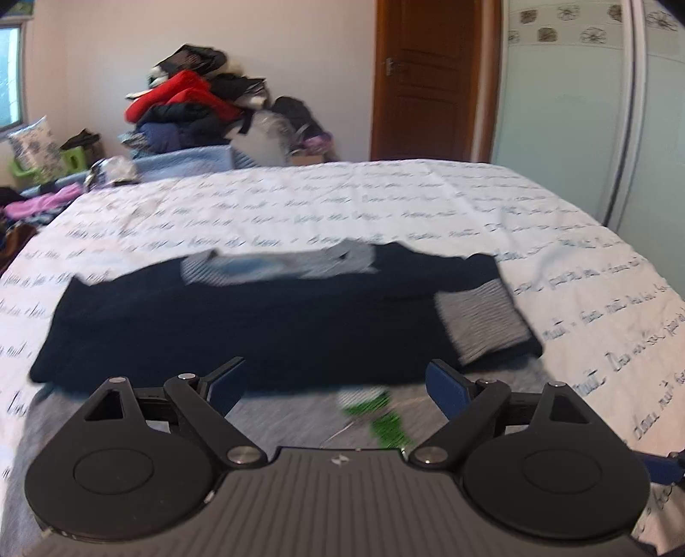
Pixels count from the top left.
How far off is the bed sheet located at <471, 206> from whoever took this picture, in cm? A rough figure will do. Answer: 47 centimeters
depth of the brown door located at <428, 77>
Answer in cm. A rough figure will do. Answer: 207 centimeters
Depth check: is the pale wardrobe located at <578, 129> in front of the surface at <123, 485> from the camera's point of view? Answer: No
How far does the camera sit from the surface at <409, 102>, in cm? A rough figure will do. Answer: 218 centimeters
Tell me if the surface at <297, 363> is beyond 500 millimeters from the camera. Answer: No
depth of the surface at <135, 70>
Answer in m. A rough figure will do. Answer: 1.68 meters
